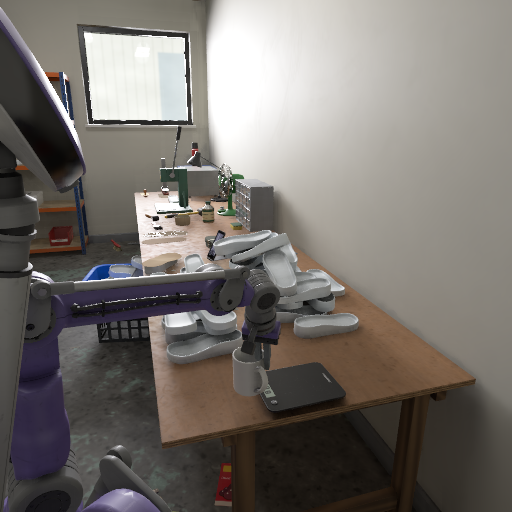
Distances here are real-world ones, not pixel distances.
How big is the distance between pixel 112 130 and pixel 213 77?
1257 mm

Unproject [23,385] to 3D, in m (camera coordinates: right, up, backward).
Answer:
(-0.366, -0.204, -0.644)

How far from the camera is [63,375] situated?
7.509 feet

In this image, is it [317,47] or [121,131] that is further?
[121,131]

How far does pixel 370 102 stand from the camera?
1.592 m

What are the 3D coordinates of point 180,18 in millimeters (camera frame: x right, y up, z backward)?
(-810, 2547, -4381)

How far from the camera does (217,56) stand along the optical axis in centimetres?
405.5

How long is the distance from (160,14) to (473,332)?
449.2 cm

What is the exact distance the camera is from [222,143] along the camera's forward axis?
4.160 metres

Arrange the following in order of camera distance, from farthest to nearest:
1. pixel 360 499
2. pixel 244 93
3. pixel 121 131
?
pixel 121 131 > pixel 244 93 > pixel 360 499

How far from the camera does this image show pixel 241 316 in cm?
153.5

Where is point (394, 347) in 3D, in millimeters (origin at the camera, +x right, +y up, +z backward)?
(451, -298, -1329)

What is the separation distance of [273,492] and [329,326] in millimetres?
717

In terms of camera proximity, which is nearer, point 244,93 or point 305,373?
point 305,373

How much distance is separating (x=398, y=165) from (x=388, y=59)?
38.2 cm

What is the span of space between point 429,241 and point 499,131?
39.9 centimetres

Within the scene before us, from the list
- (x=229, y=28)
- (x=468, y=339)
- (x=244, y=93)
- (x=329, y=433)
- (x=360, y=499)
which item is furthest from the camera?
(x=229, y=28)

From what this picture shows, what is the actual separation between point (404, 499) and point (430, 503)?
16.7 cm

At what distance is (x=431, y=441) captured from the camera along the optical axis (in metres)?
1.409

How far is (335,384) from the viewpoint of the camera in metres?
1.108

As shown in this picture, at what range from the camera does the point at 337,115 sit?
6.067ft

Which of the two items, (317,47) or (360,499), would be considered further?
(317,47)

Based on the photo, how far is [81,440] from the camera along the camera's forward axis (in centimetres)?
182.2
